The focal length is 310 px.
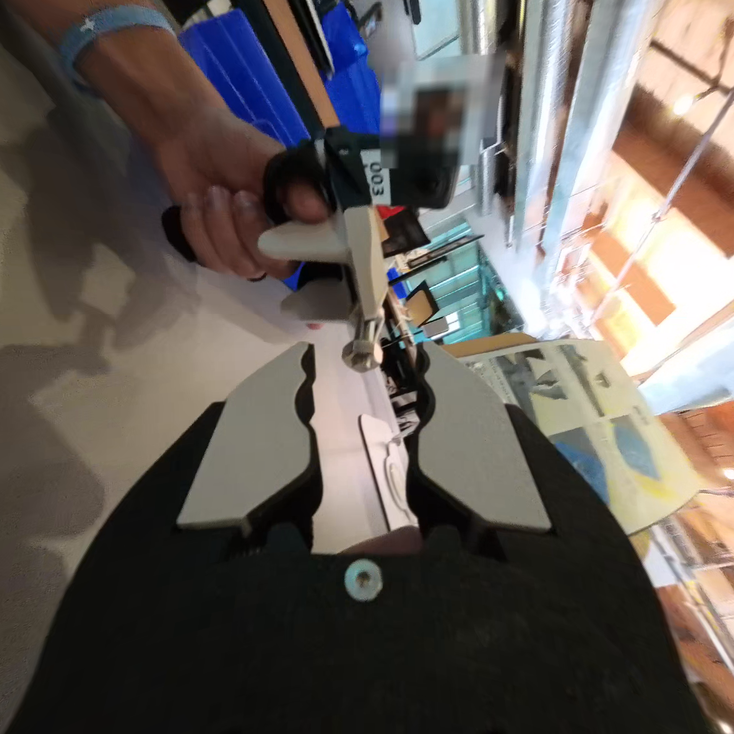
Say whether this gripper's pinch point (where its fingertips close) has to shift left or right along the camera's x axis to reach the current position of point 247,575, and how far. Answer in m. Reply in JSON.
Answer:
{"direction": "left", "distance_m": 0.019}

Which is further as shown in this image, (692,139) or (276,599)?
(692,139)

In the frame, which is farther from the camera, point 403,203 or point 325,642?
point 403,203

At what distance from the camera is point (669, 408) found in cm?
284.1

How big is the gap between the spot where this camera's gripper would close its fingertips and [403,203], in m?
0.16

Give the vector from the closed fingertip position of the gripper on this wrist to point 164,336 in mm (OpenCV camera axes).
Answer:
(-129, -10, 53)

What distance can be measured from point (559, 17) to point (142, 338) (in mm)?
4087

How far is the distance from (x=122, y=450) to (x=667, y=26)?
4.38 m

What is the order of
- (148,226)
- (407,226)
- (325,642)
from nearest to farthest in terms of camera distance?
(325,642) < (148,226) < (407,226)

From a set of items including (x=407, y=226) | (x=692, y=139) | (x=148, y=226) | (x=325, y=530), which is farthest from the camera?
(x=692, y=139)

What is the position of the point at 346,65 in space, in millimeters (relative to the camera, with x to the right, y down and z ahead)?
(-40, -602, 614)

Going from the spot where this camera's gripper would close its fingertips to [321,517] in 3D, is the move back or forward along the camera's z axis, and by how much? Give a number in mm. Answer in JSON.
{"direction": "forward", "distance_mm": 139}

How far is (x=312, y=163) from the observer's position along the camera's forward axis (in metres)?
0.16

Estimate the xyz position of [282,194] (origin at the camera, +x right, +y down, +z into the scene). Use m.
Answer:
(-0.044, -0.090, 0.161)

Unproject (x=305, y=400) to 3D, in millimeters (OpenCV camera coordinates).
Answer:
(-20, 11, 98)

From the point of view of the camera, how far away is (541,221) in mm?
4862

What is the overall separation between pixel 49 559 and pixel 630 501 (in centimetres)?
57.1

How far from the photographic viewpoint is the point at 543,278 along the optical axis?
5.00 m

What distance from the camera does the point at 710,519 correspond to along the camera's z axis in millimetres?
3807

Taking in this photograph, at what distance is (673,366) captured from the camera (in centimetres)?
261.9

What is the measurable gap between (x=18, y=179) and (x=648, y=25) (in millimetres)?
3662

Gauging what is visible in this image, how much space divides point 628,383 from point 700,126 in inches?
141.34

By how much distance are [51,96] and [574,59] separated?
4.83 m

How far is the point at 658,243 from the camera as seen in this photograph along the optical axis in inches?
130.29

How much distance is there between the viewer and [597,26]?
2.26 metres

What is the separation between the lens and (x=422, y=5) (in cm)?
372.2
